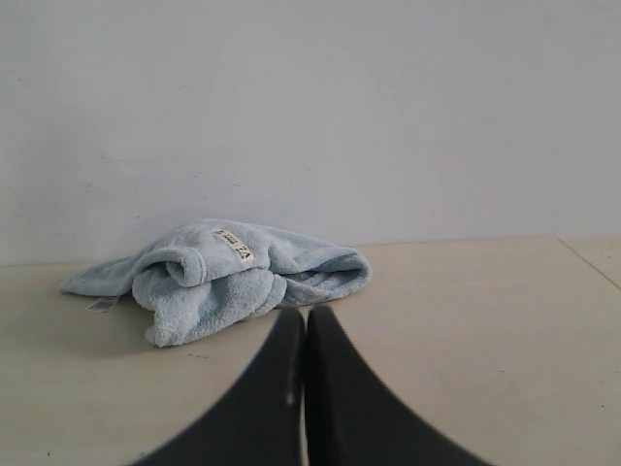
How much reach is still needed along the approach axis to get level with the towel at (218, 277)?
32.8 cm
Tell me whether the towel at (218, 277) sits left of the fingers.
yes
